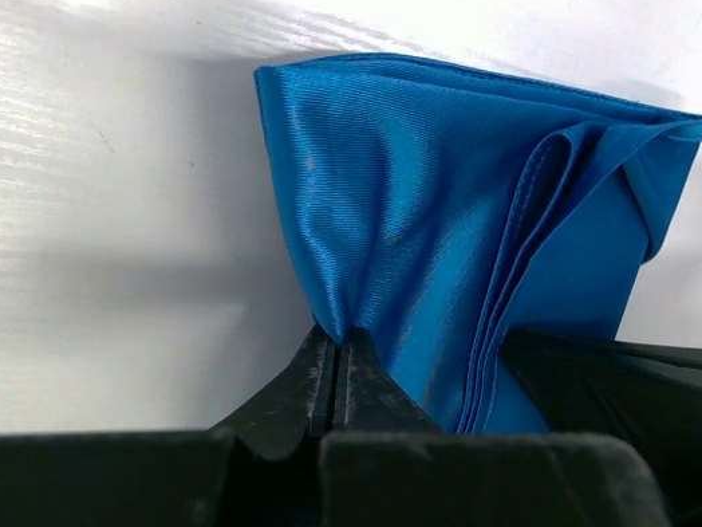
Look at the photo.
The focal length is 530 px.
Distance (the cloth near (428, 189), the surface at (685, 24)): 12 cm
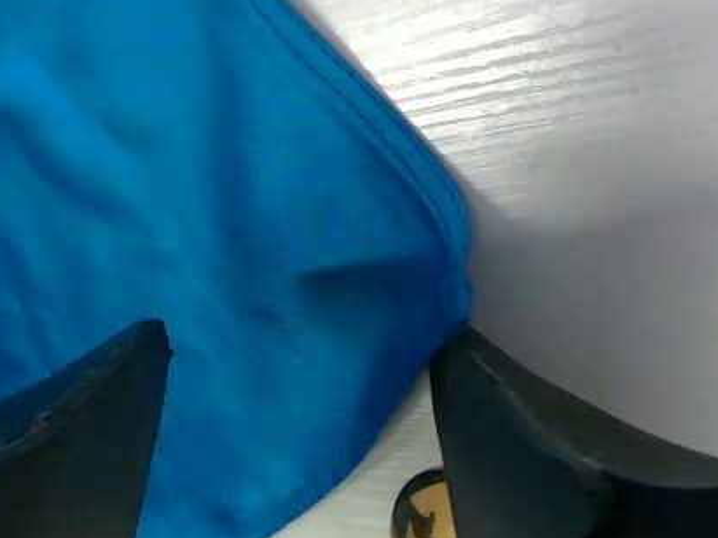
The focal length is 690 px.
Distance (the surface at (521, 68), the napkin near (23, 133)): 14 cm
